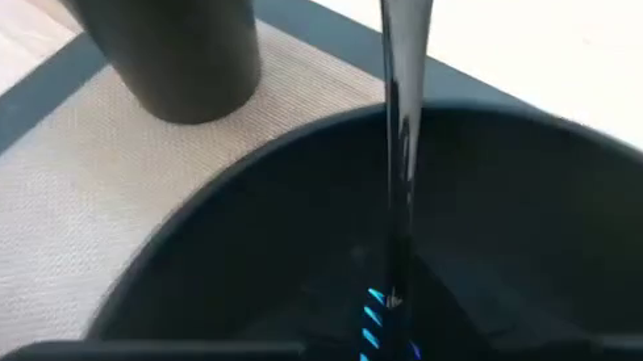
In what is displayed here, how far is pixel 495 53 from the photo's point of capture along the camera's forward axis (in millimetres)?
210

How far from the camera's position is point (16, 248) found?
0.17 meters

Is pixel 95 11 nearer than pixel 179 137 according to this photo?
Yes

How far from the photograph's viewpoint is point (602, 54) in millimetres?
210

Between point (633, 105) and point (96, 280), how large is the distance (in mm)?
247

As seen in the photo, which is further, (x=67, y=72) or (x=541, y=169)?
(x=67, y=72)

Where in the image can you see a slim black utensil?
(400, 84)

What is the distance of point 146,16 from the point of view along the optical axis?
0.13 m

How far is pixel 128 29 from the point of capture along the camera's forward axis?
0.443 feet

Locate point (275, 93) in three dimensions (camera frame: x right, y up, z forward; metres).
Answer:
(-0.021, 0.040, 0.200)

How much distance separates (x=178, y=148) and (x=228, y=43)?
0.05 metres

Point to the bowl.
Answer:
(548, 242)

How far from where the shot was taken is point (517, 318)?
63 mm

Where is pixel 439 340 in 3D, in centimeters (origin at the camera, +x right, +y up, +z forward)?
(2.2, -2.9, 7.7)

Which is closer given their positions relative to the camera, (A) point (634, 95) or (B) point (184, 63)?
(B) point (184, 63)

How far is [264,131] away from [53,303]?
4.04 inches

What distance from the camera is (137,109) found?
7.78 inches

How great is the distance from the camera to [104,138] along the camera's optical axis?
0.19 meters

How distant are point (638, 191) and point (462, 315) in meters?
0.06
